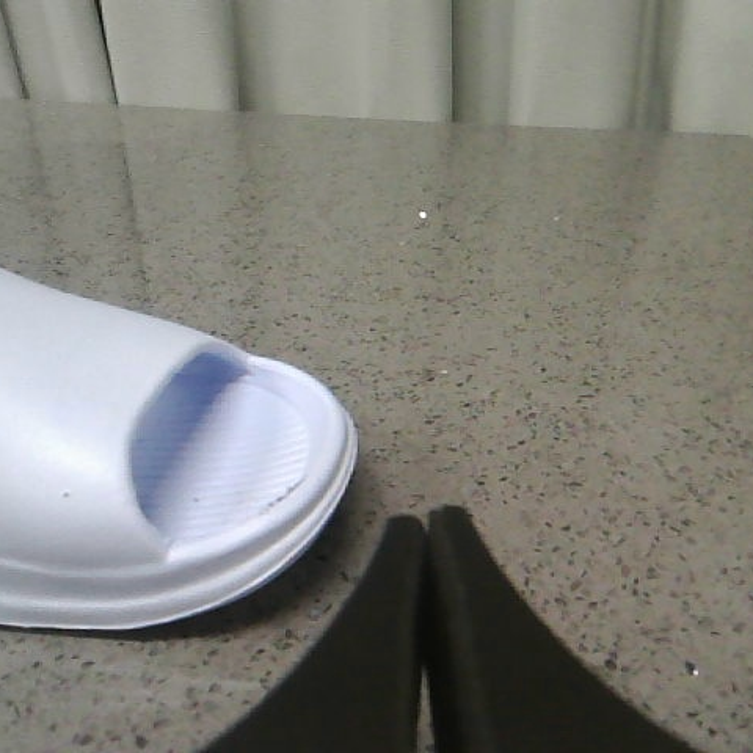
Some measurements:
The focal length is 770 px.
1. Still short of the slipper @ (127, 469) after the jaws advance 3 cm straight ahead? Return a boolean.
True
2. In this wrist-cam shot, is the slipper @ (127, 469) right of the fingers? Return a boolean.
False
